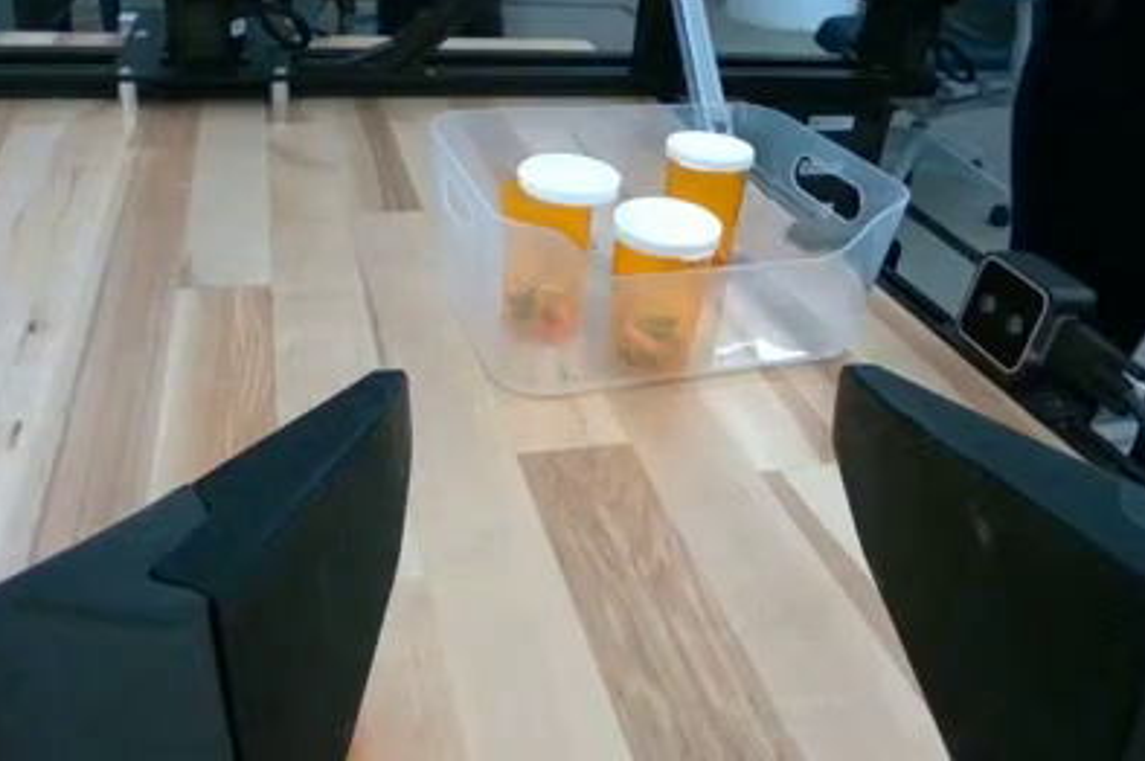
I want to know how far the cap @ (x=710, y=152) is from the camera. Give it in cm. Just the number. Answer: 43.5
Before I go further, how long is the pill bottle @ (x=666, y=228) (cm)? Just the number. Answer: 7.5
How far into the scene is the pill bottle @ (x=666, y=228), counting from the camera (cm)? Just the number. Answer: 39.6
